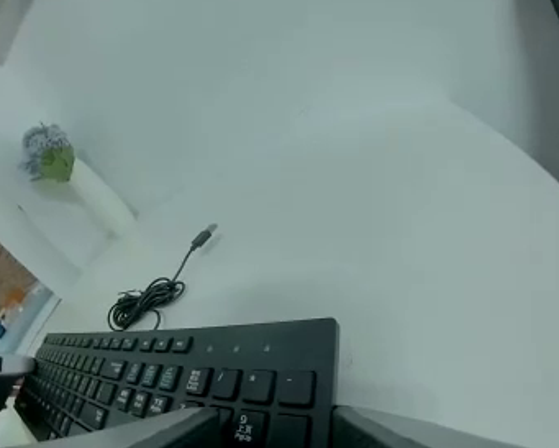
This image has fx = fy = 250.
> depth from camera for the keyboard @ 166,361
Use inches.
4.9
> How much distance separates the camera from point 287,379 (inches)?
3.8
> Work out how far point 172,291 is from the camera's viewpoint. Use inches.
8.4
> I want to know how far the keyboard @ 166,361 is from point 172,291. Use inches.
3.8
